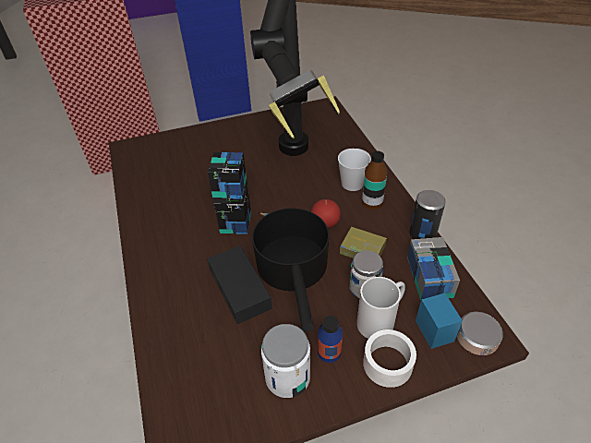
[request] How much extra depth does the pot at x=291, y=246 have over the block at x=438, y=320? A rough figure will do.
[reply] 24 cm
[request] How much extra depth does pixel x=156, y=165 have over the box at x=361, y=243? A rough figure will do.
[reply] 26 cm
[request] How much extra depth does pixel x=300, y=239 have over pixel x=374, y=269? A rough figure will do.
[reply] 18 cm
